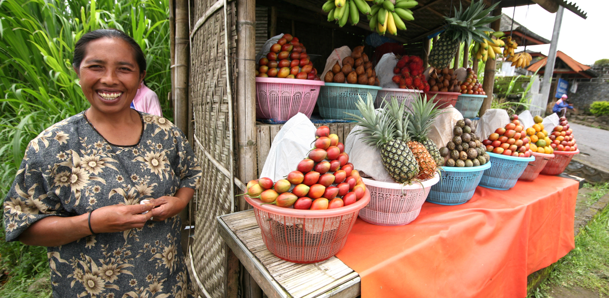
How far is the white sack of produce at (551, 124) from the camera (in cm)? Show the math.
Endpoints: (544, 129), (559, 117)
Real size ≈ 25.3 cm
Size in the image = sqrt((559 - 544)^2 + (129 - 117)^2) = 19 px
Focal length ≈ 270 px
Depth = focal length * real size / size in the image = 270 * 25.3 / 19 = 359.5 cm
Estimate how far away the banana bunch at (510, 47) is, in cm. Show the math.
Endpoints: (510, 35), (505, 57)
Real size ≈ 32.0 cm
Size in the image = sqrt((510 - 505)^2 + (57 - 35)^2) = 23 px
Depth = focal length * real size / size in the image = 270 * 32.0 / 23 = 375.7 cm
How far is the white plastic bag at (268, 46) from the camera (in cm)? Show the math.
Endpoints: (281, 33), (257, 62)
Real size ≈ 30.6 cm
Size in the image = sqrt((281 - 257)^2 + (62 - 33)^2) = 38 px
Depth = focal length * real size / size in the image = 270 * 30.6 / 38 = 217.4 cm
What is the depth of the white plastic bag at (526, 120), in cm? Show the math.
Endpoints: (522, 111), (531, 126)
Real size ≈ 21.8 cm
Size in the image = sqrt((531 - 522)^2 + (126 - 111)^2) = 17 px
Depth = focal length * real size / size in the image = 270 * 21.8 / 17 = 346.2 cm
